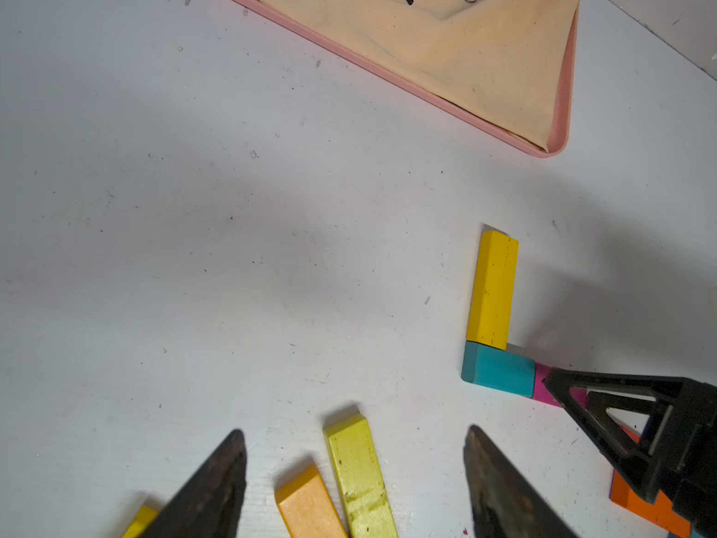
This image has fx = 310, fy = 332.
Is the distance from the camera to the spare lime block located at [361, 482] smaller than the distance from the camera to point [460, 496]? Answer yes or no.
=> yes
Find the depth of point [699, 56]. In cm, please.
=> ~47.2 cm
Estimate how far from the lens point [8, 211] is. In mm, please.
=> ~169 mm
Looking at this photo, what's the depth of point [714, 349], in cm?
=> ~36.9 cm
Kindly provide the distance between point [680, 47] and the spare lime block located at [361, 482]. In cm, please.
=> ~69.9 cm
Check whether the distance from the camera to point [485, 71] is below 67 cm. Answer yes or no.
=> yes
